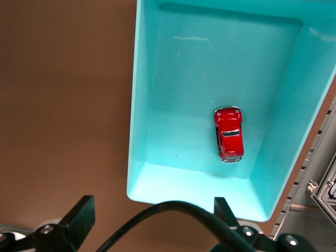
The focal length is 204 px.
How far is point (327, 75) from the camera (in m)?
0.252
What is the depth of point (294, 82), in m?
0.315
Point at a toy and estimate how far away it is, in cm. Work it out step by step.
Pixel: (229, 141)
Edge pixels: (227, 106), (230, 162)
Apparent size = sqrt((230 - 227)**2 + (162 - 106)**2) = 56 px
Actual size ~ 10.6 cm
Depth = focal length * actual size / apparent size = 204 * 10.6 / 56 = 38.6 cm
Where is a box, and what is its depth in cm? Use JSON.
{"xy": [141, 132], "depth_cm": 35.4}
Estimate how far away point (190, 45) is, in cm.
33.4
